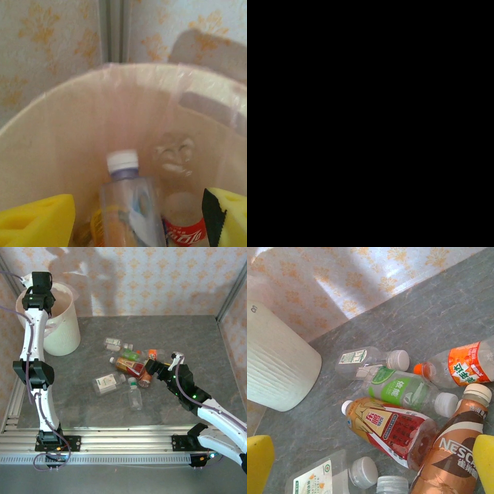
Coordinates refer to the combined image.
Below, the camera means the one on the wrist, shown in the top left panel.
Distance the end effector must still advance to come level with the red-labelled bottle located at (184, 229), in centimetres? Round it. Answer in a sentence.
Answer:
In the gripper's forward direction, the gap from the tips to the red-labelled bottle located at (184, 229) measures 11 centimetres.
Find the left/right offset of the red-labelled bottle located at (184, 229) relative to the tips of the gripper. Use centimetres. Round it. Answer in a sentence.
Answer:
Lining my fingers up with the red-labelled bottle located at (184, 229) takes a sideways move of 6 centimetres to the right.
